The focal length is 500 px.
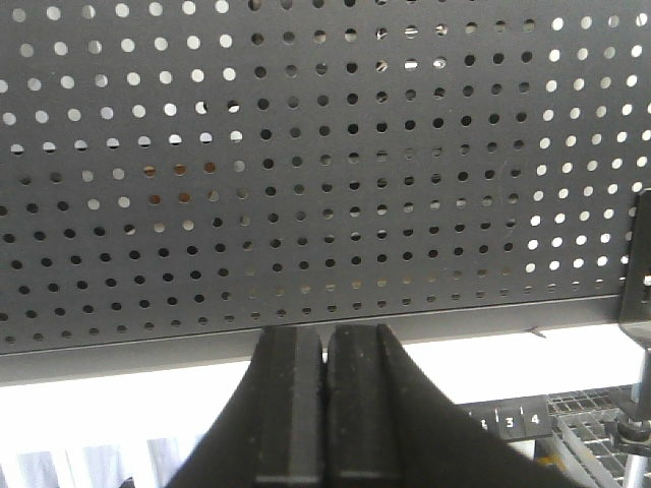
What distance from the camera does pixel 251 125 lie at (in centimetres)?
27.1

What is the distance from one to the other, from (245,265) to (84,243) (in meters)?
0.09

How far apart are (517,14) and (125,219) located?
0.24 m

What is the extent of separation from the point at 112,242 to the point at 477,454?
262 millimetres

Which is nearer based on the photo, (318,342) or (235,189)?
(318,342)

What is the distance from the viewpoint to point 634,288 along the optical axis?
1.099 ft

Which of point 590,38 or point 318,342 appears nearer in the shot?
point 318,342

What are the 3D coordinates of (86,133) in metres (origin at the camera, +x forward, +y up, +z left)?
(0.263, 0.049, 0.123)

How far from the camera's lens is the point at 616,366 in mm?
324

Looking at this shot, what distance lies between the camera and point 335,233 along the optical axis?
300 millimetres

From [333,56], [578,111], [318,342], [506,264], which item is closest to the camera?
[318,342]

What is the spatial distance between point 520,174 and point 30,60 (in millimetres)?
269

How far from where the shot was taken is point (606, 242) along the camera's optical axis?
0.32 m

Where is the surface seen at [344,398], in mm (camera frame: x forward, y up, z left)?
(84, -28, -3)

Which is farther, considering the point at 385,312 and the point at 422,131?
the point at 385,312

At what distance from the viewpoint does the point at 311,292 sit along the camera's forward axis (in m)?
0.31

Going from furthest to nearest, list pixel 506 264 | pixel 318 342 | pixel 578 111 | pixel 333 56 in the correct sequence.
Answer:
pixel 506 264
pixel 578 111
pixel 333 56
pixel 318 342

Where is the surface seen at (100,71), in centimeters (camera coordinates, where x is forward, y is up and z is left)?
(25.4, 7.8, 11.2)

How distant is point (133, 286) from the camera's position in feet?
0.98

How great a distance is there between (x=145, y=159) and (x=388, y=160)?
0.13 meters

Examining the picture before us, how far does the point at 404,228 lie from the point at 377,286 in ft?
0.14

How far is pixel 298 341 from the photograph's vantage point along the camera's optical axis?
10.1 centimetres

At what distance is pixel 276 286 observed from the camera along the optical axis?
0.31 meters
